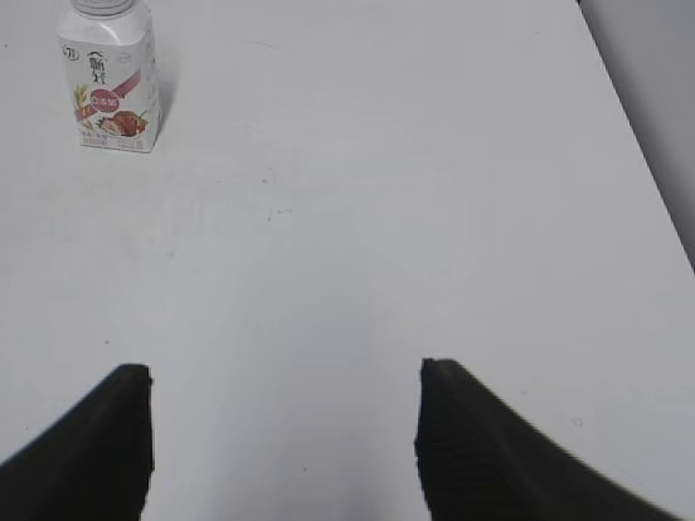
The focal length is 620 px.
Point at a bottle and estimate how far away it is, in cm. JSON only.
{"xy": [106, 37], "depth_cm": 39.1}
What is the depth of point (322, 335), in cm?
39.0
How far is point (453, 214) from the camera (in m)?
0.463
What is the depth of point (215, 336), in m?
0.382
